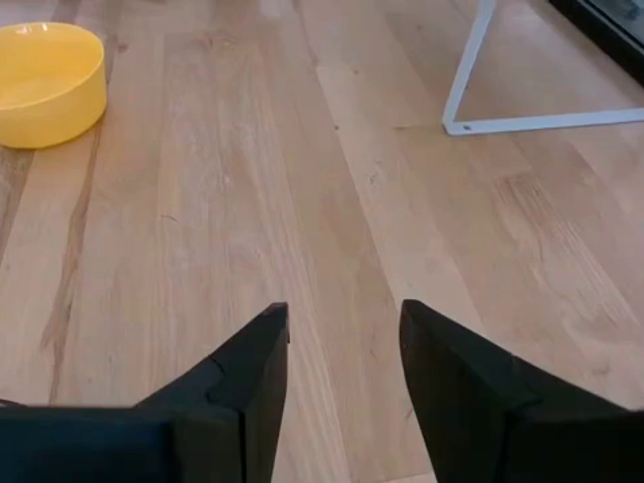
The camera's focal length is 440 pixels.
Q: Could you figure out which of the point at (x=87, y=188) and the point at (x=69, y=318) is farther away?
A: the point at (x=87, y=188)
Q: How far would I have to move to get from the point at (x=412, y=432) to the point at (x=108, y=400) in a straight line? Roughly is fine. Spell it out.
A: fifteen centimetres
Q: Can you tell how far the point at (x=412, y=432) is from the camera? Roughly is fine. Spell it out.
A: twenty-two centimetres
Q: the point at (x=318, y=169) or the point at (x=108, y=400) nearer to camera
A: the point at (x=108, y=400)
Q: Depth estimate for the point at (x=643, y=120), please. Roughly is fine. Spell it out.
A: thirty-nine centimetres
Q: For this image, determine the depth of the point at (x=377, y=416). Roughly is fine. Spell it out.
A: twenty-two centimetres
